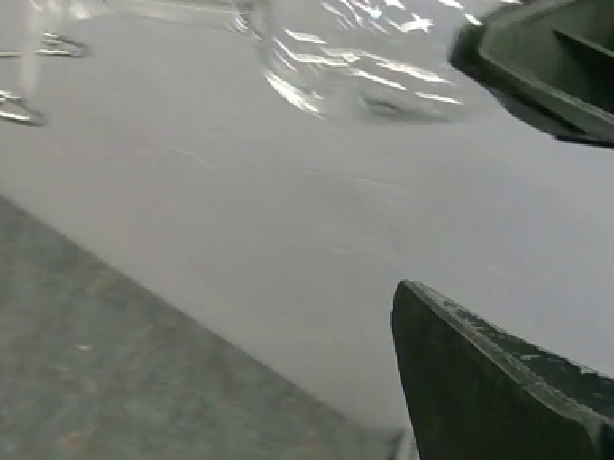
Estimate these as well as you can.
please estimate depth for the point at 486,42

24.6 cm.

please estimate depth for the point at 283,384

78.9 cm.

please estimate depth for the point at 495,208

72.6 cm.

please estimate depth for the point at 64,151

84.8 cm.

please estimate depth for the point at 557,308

74.1 cm.

